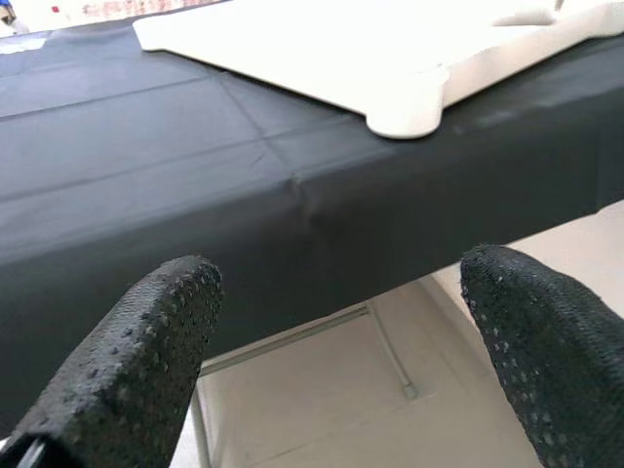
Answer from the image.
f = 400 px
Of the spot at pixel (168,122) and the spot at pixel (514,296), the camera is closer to the spot at pixel (514,296).
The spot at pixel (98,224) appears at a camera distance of 23cm.
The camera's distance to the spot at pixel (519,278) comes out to 8cm.
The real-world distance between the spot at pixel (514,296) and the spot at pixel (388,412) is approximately 82cm.
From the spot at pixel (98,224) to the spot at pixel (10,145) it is 18cm.
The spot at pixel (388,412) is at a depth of 81cm.
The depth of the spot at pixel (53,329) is 21cm.
